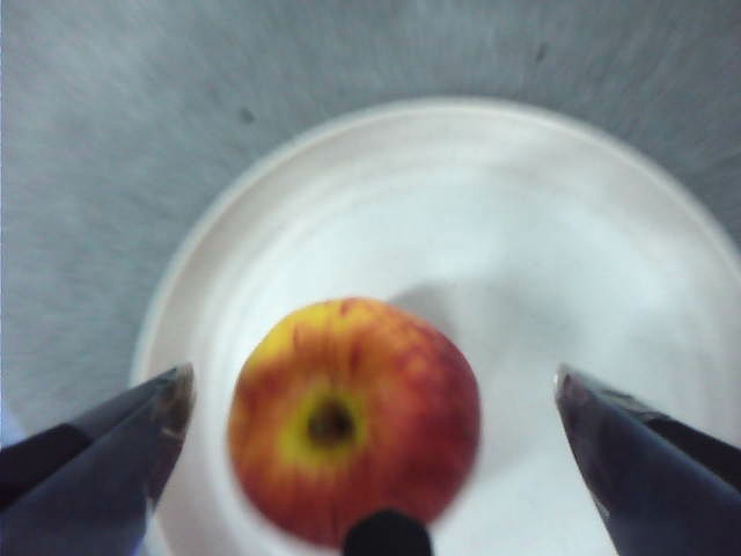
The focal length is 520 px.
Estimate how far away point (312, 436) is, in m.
0.125
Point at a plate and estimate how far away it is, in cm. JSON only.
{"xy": [498, 219], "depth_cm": 19.5}
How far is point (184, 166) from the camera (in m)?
0.218
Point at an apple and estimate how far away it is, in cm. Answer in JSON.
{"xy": [356, 411], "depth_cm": 12.5}
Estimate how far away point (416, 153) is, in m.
0.200
